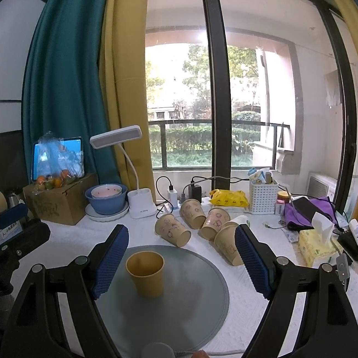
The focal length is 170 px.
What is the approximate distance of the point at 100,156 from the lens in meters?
0.605

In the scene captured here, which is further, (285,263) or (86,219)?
(86,219)

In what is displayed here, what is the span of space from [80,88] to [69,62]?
138 millimetres

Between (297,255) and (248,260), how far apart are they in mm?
369

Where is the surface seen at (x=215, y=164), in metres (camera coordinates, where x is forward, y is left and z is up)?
(0.710, -0.155, 0.064)

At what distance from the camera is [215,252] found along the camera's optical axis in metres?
0.389

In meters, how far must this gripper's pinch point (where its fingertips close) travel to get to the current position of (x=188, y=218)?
0.378

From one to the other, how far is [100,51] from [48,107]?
1.178ft

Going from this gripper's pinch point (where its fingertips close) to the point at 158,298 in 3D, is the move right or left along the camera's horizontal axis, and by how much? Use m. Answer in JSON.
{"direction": "left", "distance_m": 0.042}

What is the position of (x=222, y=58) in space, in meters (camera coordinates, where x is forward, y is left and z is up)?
(0.673, -0.218, 0.608)

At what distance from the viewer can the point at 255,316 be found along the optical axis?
196mm

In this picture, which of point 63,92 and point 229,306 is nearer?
point 229,306

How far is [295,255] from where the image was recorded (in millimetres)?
320

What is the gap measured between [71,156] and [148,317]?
607mm

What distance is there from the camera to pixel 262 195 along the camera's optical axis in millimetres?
523

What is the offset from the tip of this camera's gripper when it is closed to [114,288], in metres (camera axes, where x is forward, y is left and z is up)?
(0.136, 0.130, -0.176)

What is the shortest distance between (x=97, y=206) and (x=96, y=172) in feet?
0.569

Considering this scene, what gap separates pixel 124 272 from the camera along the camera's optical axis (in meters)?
0.318

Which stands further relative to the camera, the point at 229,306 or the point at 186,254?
the point at 186,254

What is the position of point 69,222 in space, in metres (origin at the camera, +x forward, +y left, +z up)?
(0.491, 0.388, -0.152)

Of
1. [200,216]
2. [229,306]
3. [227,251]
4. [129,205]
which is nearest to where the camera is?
[229,306]

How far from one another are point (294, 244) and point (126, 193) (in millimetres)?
597

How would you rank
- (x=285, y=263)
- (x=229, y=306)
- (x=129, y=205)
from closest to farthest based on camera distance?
(x=285, y=263)
(x=229, y=306)
(x=129, y=205)

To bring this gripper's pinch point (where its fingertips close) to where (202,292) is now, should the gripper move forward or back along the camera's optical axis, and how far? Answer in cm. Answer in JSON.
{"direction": "forward", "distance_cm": 14.6}

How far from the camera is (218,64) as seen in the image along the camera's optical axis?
2.237 ft

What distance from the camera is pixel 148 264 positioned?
302mm

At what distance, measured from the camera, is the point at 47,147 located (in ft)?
1.708
